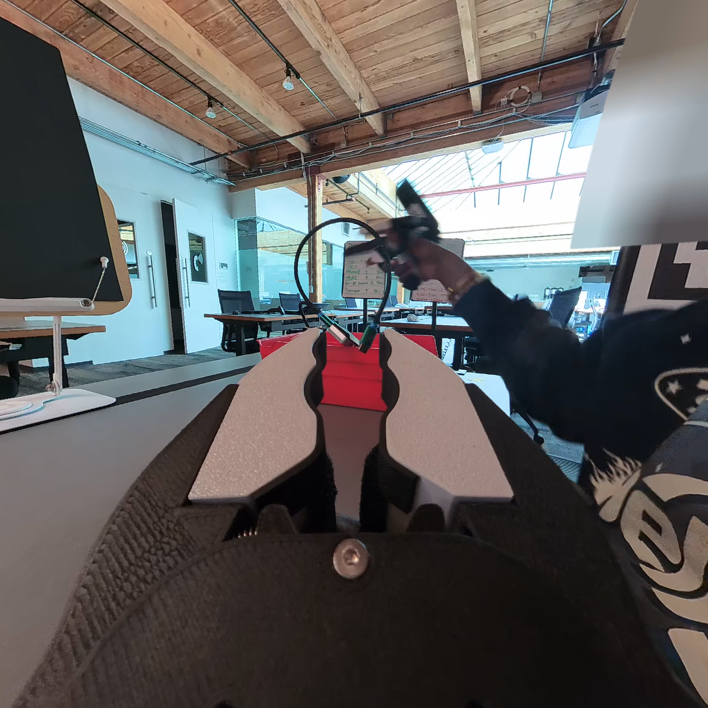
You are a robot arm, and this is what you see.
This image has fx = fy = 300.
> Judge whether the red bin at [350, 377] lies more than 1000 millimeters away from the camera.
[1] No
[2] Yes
[1]
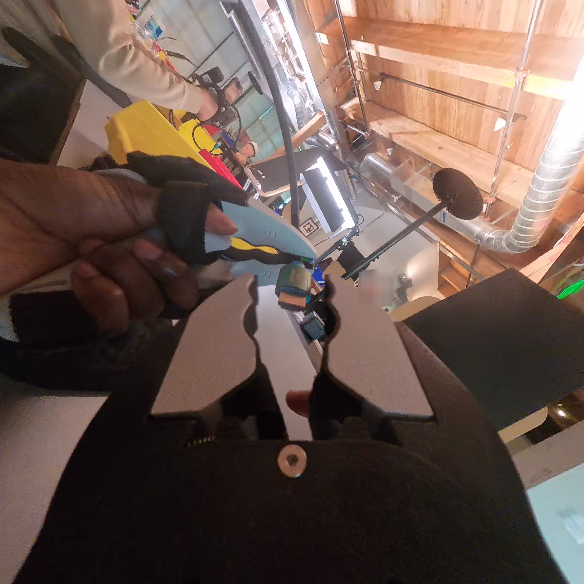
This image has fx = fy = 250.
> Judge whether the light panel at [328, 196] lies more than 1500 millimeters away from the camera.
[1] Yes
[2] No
[2]
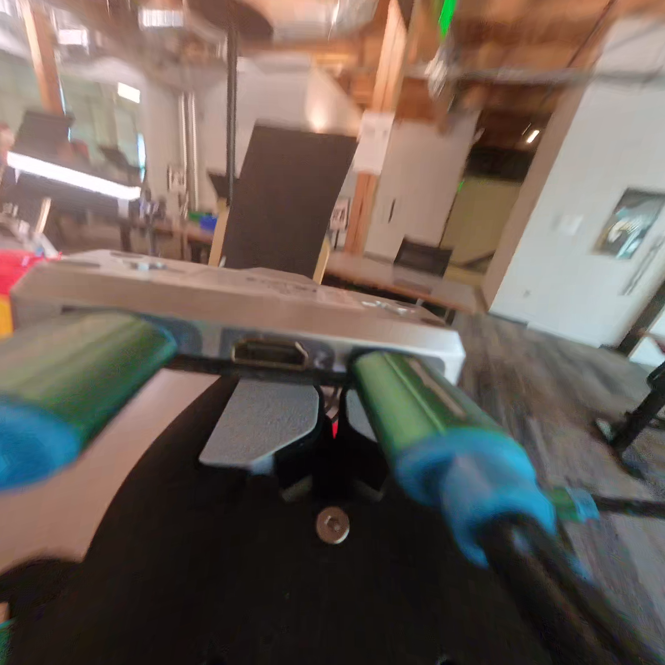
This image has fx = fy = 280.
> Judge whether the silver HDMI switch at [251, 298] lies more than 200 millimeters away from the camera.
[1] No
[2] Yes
[1]
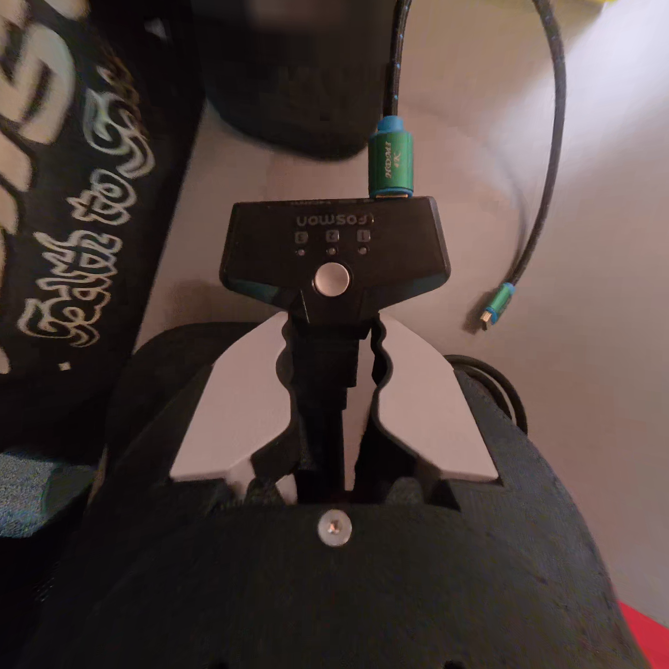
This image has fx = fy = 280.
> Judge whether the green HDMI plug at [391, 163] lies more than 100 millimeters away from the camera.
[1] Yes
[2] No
[1]
